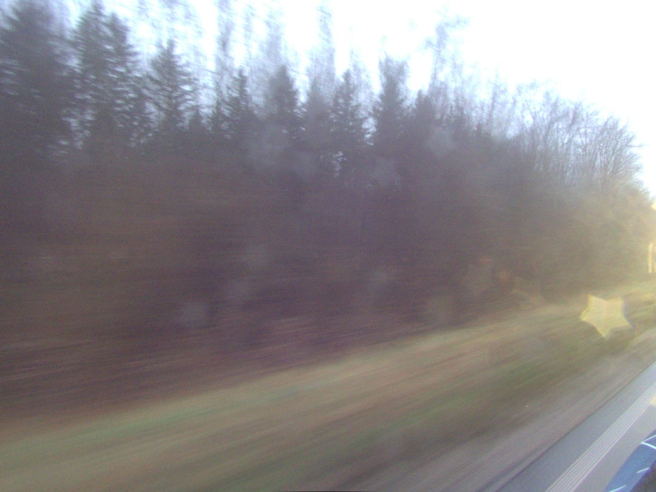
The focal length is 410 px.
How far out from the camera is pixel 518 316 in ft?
34.9

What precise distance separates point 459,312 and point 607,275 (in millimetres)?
10831

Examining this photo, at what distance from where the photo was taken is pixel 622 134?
2037 inches

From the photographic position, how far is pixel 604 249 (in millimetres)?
18614

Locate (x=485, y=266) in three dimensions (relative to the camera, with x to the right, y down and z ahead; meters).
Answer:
(4.98, 0.63, 12.87)

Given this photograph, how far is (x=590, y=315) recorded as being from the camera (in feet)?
26.8

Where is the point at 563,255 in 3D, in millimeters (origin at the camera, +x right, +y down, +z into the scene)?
(9360, 361, 16175)

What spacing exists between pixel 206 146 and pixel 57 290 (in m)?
3.52

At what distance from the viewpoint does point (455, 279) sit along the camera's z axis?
40.6 feet

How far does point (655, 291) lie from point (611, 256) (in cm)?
905

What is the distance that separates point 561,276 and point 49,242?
16.2m

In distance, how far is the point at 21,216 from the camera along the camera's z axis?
19.0 feet

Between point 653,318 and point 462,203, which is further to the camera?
point 462,203

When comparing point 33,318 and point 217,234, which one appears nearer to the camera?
point 33,318

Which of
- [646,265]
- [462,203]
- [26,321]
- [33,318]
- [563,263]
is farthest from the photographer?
[646,265]

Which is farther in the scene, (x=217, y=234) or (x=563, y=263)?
(x=563, y=263)

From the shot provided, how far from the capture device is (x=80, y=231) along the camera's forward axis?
19.0 ft

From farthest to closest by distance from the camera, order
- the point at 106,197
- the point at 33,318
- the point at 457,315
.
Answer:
1. the point at 457,315
2. the point at 106,197
3. the point at 33,318

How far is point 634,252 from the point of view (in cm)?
2226

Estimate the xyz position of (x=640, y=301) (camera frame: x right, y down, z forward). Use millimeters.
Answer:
(7852, 1354, 10240)

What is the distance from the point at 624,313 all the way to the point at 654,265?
17411mm

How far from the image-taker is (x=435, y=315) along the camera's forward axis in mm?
12688

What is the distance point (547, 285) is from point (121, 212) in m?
15.1
